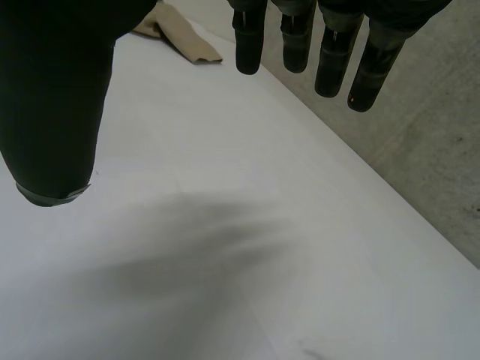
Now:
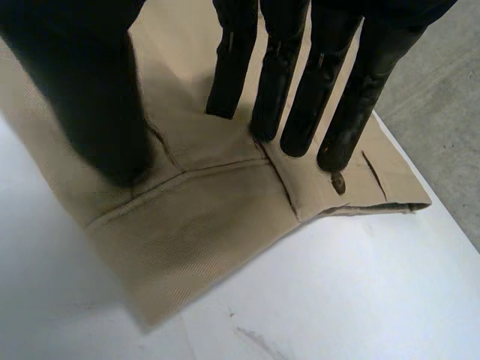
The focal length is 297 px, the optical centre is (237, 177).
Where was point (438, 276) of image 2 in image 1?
[438, 293]
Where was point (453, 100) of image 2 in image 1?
[421, 140]
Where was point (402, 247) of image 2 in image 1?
[403, 275]
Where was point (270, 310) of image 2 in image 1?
[319, 334]
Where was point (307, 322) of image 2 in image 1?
[344, 340]
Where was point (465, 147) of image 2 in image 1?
[440, 177]
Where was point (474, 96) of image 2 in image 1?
[436, 136]
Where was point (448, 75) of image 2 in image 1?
[412, 121]
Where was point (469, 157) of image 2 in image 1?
[445, 185]
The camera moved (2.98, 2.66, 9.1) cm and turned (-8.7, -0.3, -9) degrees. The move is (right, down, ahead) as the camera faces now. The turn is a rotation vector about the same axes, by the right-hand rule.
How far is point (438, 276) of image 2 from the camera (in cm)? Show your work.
In image 1: (438, 293)
Lens distortion: small
Without the rotation = (438, 293) rotated by (8.7, 0.3, 9) degrees = (413, 272)
Disparity in x = 413 − 438 = -25 px
Pixels from centre = 413 − 237 = 176 px
Depth = (focal length × move right − pixels from centre × move ahead) / disparity = (297 × 2.98 − 176 × 9.1) / (-25) = (885.06 − 1601.6) / (-25) = -716.54 / (-25) = 28.7 cm
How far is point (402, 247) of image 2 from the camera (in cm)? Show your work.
In image 1: (403, 275)
Lens distortion: small
Without the rotation = (403, 275) rotated by (8.7, 0.3, 9) degrees = (385, 251)
Disparity in x = 385 − 402 = -17 px
Pixels from centre = 385 − 237 = 148 px
Depth = (focal length × move right − pixels from centre × move ahead) / disparity = (297 × 2.98 − 148 × 9.1) / (-17) = (885.06 − 1346.8) / (-17) = -461.74 / (-17) = 27.2 cm
